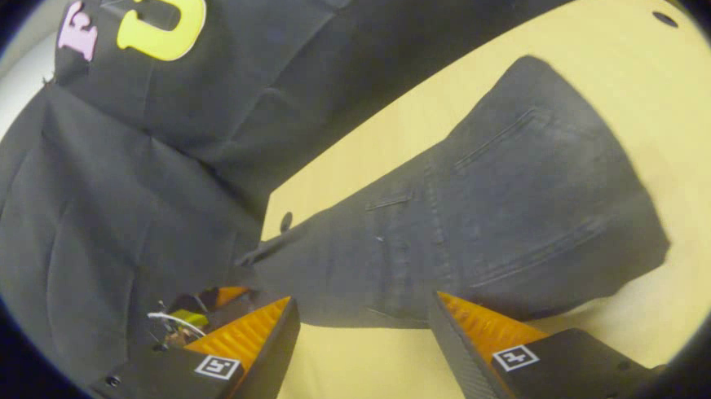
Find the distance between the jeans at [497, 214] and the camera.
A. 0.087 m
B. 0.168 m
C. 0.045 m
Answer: B
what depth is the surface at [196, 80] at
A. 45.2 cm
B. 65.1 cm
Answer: B
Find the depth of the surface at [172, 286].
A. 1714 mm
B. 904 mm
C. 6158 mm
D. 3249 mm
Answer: B
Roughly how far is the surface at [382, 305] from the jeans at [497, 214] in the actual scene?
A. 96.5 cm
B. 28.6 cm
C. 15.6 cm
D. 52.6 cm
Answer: C
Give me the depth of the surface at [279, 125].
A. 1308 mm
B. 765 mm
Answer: B
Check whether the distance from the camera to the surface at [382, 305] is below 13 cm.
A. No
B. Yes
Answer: A
